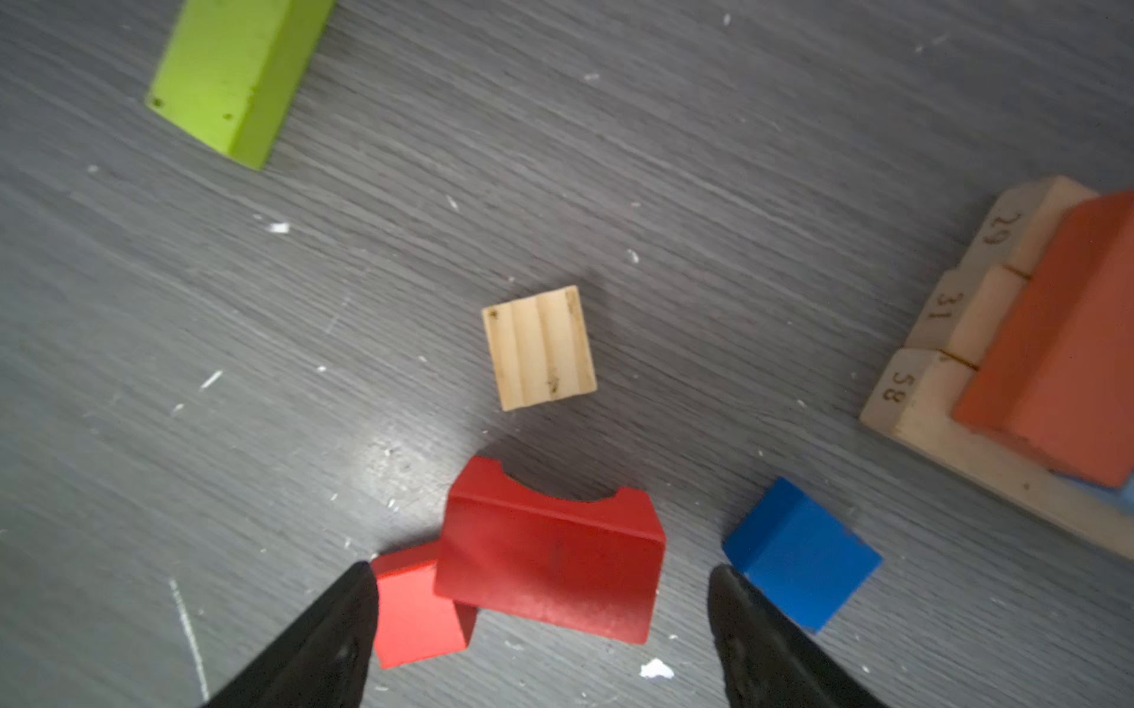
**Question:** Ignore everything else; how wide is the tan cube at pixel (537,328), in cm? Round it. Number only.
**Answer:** 3

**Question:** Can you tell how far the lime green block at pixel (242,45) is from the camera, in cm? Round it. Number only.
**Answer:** 12

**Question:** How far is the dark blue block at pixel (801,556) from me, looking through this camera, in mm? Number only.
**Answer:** 113

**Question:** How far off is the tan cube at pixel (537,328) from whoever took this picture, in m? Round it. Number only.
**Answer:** 0.11

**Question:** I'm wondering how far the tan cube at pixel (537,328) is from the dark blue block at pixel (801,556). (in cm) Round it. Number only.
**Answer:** 10

